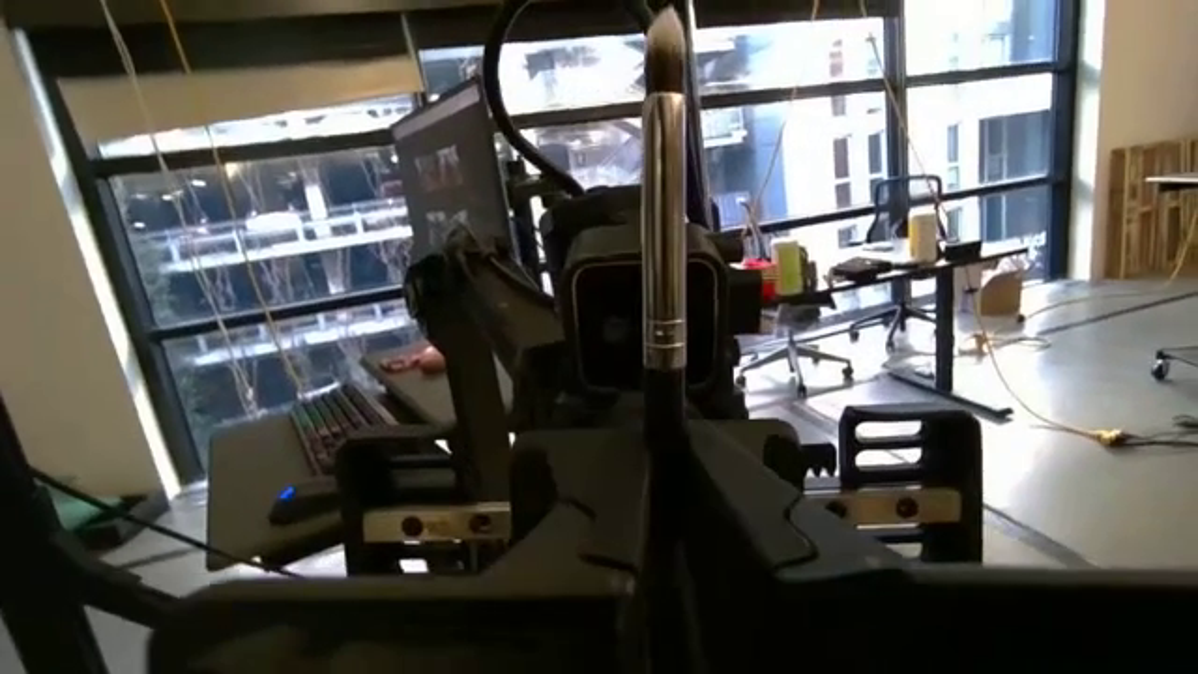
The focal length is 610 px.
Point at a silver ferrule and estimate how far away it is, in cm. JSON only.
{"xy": [663, 124], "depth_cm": 9.4}
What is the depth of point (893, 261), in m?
2.64
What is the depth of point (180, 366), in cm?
323.6
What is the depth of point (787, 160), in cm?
397.9
